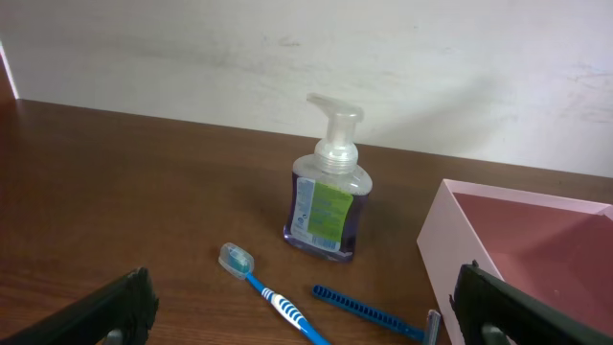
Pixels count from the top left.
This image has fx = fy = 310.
lateral move to align with the blue-and-white toothbrush (cm; count right as positive):
-7
the bottle forward distance from tips along the approach axis (cm):
19
the blue-and-white toothbrush along-axis distance ahead of gripper (cm):
16
